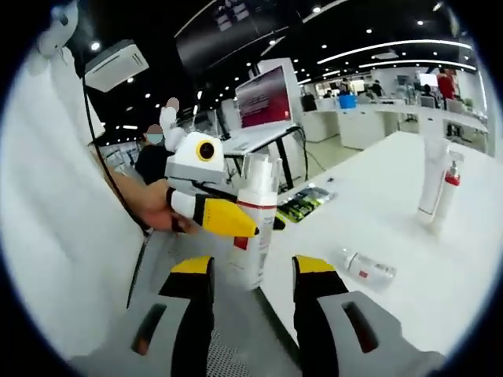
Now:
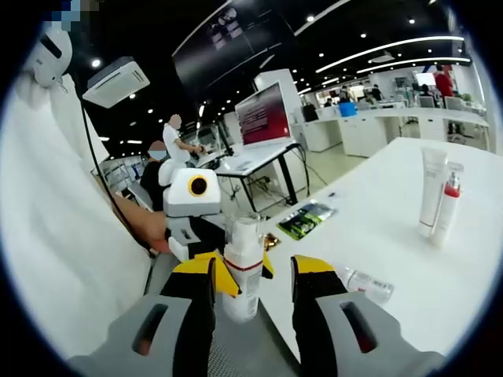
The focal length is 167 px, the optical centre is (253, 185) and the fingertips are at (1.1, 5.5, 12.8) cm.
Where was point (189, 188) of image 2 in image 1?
[197, 151]
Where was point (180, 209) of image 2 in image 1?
[186, 171]
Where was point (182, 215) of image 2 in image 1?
[187, 178]
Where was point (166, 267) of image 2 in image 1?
[160, 245]
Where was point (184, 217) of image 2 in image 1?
[188, 181]
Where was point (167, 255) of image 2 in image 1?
[161, 232]
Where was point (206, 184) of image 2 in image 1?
[213, 149]
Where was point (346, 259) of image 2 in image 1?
[345, 241]
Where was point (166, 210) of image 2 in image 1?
[170, 173]
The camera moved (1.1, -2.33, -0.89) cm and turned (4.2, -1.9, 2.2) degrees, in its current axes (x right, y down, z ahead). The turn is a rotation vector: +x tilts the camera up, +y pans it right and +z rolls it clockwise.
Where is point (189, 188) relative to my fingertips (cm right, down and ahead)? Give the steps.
Match in image 1: (197, 151)
Lens distortion: too large to triangulate
Estimated depth ≈ 19.9 cm
Right of the camera ≈ -8.1 cm
Down from the camera ≈ 0.4 cm
Offset = (right, down, depth) − fingertips = (-8.1, 0.4, 19.9) − (1.1, 5.5, 12.8) = (-9.2, -5.1, 7.1) cm
Between the fingers? no
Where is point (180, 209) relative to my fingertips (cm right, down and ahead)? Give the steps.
Match in image 1: (186, 171)
Lens distortion: too large to triangulate
Estimated depth ≈ 19.7 cm
Right of the camera ≈ -9.3 cm
Down from the camera ≈ 3.0 cm
Offset = (right, down, depth) − fingertips = (-9.3, 3.0, 19.7) − (1.1, 5.5, 12.8) = (-10.4, -2.5, 6.9) cm
Between the fingers? no
